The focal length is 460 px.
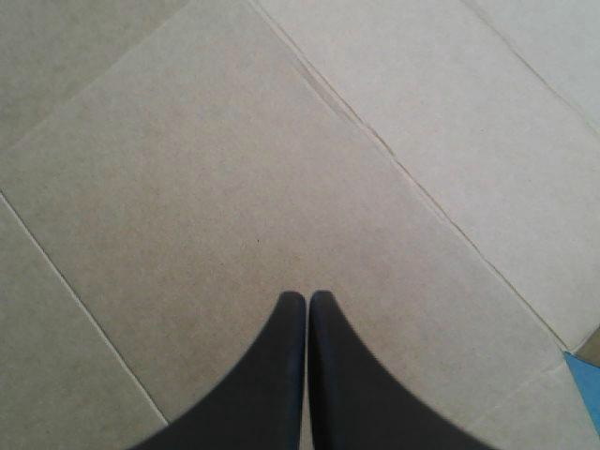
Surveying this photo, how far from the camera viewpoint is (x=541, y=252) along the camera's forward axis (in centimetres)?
25.1

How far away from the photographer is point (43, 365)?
25.8cm

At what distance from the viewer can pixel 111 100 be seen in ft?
0.922

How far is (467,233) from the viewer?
255 mm

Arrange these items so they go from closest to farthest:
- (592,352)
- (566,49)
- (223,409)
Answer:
1. (223,409)
2. (592,352)
3. (566,49)

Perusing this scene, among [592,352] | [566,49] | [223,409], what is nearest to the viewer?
[223,409]

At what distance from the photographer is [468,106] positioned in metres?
0.266

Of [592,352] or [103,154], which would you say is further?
[103,154]

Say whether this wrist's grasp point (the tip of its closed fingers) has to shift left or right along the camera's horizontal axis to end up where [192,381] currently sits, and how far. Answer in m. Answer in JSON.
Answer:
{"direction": "left", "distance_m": 0.059}

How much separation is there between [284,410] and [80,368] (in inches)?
9.02

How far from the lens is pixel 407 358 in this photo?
247 millimetres

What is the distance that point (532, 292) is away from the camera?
0.248 meters

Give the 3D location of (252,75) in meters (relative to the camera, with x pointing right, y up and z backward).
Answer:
(-0.028, 0.077, -0.278)

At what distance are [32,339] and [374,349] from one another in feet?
0.620

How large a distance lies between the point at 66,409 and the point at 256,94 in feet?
0.671

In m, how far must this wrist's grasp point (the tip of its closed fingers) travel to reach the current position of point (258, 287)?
0.138

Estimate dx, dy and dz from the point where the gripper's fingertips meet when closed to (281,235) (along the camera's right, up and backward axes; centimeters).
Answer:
(-1.1, 1.4, -13.9)

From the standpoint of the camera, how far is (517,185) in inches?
10.13

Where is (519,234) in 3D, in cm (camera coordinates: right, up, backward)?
(12.0, -1.7, -25.3)

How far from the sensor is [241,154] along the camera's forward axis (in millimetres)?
270

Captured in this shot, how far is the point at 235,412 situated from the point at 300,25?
0.833 feet

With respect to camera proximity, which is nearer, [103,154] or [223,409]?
[223,409]

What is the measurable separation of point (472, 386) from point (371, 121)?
153 mm

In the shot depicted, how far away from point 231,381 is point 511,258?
0.214 meters

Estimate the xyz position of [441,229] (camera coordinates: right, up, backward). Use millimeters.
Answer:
(78, -14, -256)

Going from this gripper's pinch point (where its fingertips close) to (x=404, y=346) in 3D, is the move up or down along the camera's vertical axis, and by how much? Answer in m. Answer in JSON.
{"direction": "down", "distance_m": 0.044}
